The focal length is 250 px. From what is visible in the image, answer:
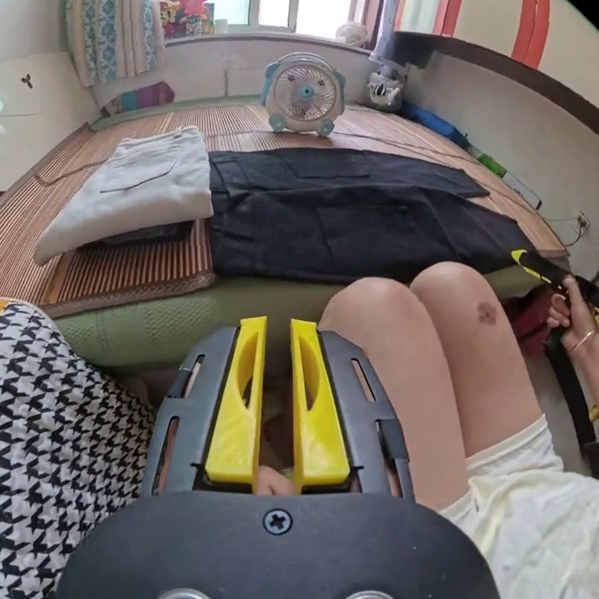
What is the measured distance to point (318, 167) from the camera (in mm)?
651

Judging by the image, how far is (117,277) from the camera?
1.209 ft

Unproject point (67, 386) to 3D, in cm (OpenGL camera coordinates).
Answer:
(-31.3, -10.4, -22.6)

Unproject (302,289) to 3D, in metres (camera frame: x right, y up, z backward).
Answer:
(0.005, 0.018, -0.415)

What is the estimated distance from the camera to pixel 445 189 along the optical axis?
0.71 m

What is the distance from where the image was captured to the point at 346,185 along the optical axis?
21.69 inches

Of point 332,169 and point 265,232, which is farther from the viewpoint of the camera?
point 332,169

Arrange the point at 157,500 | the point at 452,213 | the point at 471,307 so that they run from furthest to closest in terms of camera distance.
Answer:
the point at 452,213, the point at 471,307, the point at 157,500

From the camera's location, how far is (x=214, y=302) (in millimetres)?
378

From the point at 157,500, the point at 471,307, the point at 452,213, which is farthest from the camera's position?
the point at 452,213

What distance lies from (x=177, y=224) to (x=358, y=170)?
532 millimetres

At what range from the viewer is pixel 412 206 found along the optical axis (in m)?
0.56

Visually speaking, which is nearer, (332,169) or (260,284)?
(260,284)

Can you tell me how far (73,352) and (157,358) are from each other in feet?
0.48

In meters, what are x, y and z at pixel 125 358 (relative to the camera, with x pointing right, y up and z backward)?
(-0.289, -0.090, -0.339)

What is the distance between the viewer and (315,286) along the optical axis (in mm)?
422

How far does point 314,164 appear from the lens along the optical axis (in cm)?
65.8

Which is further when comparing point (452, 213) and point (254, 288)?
point (452, 213)

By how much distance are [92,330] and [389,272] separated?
1.760 feet

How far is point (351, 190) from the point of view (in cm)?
54.4

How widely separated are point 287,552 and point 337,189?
0.60m

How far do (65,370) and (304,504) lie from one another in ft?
1.22

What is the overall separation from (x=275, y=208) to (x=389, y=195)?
0.28 metres
